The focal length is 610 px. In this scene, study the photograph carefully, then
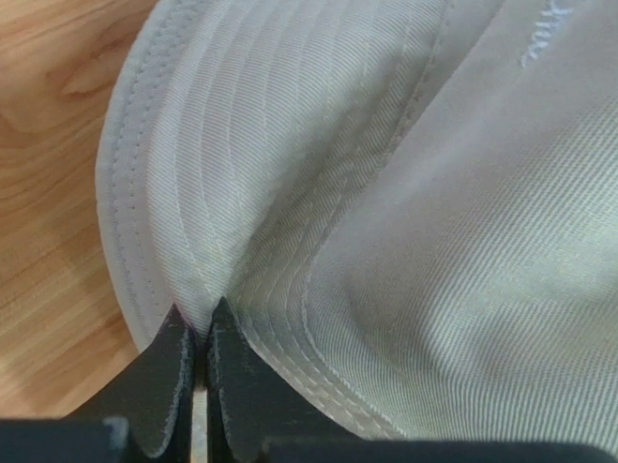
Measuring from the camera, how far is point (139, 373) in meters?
0.094

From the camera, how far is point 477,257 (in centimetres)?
14.1

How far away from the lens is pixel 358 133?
15.9 cm

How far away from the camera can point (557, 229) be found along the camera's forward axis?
13.8 centimetres

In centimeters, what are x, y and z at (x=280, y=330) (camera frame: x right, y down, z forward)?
(-0.8, 2.4, 15.2)

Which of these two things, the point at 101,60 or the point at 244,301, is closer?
the point at 244,301

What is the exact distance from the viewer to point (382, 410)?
151 mm

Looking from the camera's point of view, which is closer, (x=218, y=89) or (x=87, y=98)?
(x=218, y=89)

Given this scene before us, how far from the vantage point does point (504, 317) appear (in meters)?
0.141

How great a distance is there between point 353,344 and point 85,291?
0.402 ft

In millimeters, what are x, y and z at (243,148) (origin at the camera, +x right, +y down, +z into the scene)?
(-16, -20, 144)

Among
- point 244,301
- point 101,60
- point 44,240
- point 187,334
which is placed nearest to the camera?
point 187,334

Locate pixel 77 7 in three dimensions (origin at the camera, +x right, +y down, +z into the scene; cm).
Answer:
(-9.3, -9.1, 23.4)

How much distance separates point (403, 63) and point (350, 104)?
0.018m

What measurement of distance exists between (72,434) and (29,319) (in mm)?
203

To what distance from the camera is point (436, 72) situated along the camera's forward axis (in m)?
0.164

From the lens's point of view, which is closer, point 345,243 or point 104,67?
point 345,243

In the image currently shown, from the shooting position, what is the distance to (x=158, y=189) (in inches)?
5.50

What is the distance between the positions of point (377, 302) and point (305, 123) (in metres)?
0.046

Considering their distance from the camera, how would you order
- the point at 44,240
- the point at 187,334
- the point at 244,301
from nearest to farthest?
1. the point at 187,334
2. the point at 244,301
3. the point at 44,240

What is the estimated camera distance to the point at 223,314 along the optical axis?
132 millimetres

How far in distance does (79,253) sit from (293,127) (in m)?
0.120

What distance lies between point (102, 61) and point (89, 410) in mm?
194
